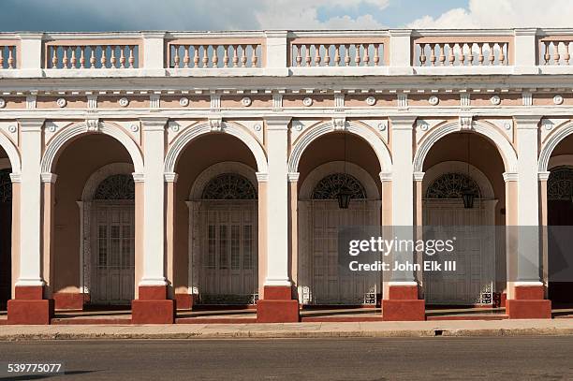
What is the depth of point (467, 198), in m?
19.344
